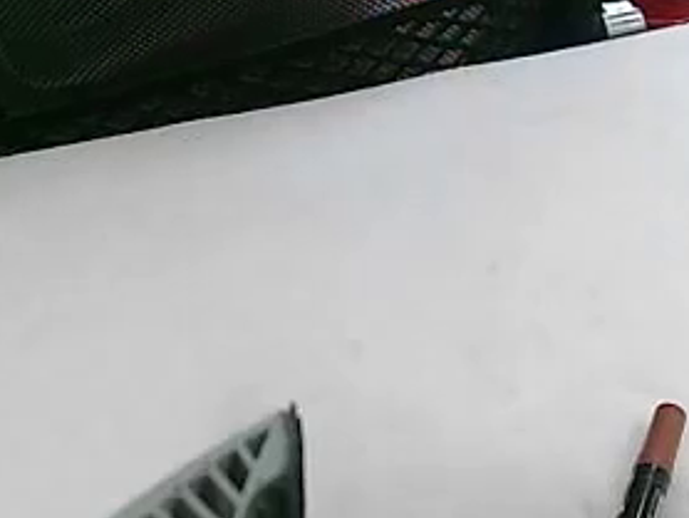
1. What's the straight distance from the point at <3, 261> over to the point at <169, 278>, in mm? Number only.
69
2. Depth-wise, how much farther is the point at <3, 261> than the point at <254, 417>, in mm? Number only.
85
3. Could you check which is nearer to the camera, the point at <169, 278> or the point at <157, 154>?
point at <169, 278>
4. Camera-wise, the point at <182, 266> or the point at <593, 377>, which is closer?
point at <593, 377>
